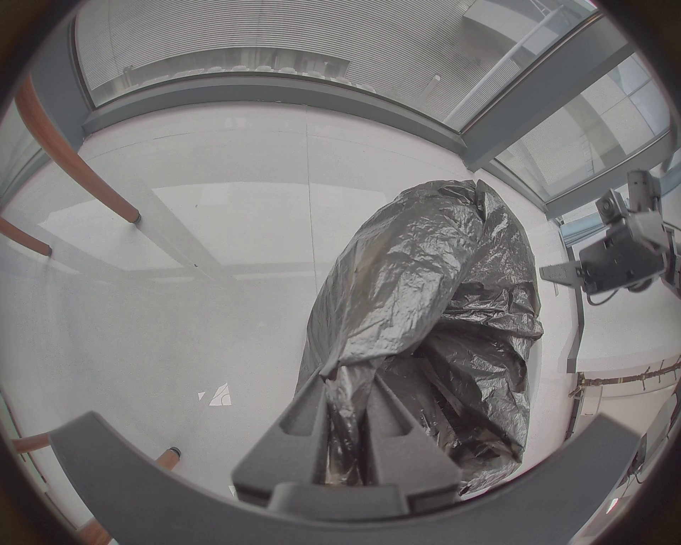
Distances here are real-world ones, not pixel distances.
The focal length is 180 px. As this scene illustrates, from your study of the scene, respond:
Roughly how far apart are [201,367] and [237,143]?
0.443 m

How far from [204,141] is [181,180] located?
0.393ft

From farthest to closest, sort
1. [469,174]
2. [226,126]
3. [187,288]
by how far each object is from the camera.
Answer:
[469,174]
[226,126]
[187,288]

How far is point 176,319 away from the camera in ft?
0.733

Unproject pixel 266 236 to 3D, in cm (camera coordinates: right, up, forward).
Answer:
(-12.5, 6.2, 30.1)

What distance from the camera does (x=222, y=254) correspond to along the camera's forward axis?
0.271 m

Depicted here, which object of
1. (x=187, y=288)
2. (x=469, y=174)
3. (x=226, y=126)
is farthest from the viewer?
(x=469, y=174)

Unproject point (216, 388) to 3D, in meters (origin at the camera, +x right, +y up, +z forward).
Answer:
(-0.187, -0.177, 0.218)

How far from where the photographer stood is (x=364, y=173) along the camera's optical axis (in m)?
0.405

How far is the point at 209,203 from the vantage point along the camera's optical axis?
28.0 cm

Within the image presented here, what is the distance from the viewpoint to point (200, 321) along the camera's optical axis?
0.236m

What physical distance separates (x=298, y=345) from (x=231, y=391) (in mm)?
130

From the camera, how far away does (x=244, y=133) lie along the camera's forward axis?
334 millimetres

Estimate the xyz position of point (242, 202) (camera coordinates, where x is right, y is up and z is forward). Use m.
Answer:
(-0.178, 0.129, 0.300)

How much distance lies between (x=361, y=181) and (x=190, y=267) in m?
0.384

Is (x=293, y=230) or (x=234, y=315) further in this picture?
(x=293, y=230)

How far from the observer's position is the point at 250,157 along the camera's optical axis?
1.069 ft

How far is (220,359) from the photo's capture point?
0.763 feet

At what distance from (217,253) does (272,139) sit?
0.963ft

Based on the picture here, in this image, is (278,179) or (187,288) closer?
(187,288)

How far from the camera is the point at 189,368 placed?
212 millimetres

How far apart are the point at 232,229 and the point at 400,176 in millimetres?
423

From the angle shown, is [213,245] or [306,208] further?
[306,208]
